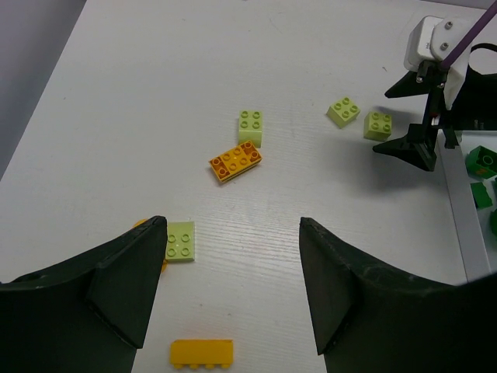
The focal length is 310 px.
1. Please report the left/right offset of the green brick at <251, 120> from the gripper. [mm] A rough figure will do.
Right: 15mm.
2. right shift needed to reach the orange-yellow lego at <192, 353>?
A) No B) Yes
A
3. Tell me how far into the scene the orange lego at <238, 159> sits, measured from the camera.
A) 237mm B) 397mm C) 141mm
B
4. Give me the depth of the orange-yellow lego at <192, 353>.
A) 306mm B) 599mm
A
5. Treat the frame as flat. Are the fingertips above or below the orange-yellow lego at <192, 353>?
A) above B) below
A
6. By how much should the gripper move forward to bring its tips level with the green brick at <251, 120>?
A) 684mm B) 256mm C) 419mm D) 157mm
B
